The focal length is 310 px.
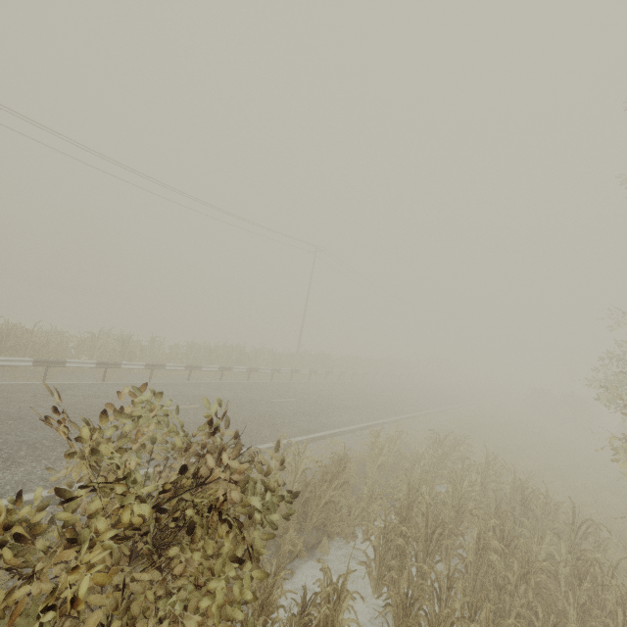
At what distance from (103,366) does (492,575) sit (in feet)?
48.2

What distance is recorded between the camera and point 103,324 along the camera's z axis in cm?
3284

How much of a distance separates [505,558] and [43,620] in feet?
26.0

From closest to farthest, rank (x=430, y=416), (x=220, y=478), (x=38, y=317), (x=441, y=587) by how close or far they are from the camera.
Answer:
1. (x=220, y=478)
2. (x=441, y=587)
3. (x=430, y=416)
4. (x=38, y=317)

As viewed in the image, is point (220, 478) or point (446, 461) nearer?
point (220, 478)

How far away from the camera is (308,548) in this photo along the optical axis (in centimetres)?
695

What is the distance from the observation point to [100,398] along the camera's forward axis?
11266mm

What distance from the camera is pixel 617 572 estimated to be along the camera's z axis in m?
8.32

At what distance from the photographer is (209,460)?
332cm

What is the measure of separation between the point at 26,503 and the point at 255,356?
16338 millimetres

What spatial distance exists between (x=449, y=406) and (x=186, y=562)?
90.6ft

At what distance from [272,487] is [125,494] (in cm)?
168

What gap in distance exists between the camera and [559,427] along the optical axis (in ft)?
93.1

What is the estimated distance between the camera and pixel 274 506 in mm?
3455

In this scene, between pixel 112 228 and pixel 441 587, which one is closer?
pixel 441 587

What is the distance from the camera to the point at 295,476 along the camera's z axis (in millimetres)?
8266

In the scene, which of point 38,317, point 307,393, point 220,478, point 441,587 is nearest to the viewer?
point 220,478

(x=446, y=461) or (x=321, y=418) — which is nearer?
(x=446, y=461)
